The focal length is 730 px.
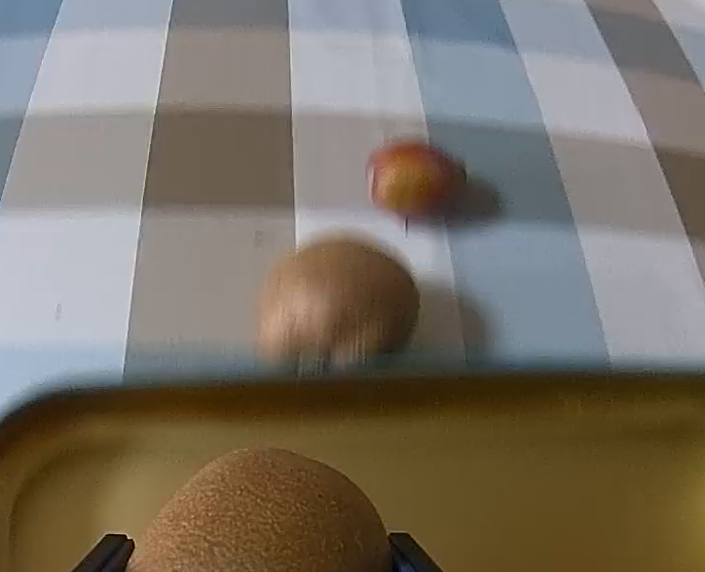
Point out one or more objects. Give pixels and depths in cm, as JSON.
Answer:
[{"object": "gold tray", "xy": [595, 448], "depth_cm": 26.5}]

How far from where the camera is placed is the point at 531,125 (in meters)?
0.363

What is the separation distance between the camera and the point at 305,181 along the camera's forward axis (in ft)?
1.048

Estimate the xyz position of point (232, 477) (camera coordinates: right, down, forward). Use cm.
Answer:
(-2.2, 3.5, 12.7)

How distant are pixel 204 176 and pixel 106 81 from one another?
8.5cm

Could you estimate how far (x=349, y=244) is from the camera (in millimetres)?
251

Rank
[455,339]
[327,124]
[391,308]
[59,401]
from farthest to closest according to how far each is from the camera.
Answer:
[327,124]
[455,339]
[391,308]
[59,401]

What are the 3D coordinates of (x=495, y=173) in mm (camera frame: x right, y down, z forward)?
(68, -54, 339)

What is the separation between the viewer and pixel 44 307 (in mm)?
267

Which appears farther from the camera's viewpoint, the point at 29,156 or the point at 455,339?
the point at 29,156

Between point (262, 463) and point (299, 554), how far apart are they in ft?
0.070

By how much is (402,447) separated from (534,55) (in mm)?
257

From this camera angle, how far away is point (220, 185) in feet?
1.024

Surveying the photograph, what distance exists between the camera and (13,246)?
0.924ft

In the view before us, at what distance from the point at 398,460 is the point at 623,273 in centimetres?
14.5

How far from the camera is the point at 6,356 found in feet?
0.832

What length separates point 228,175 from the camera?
316 mm

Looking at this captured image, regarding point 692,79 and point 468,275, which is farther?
point 692,79
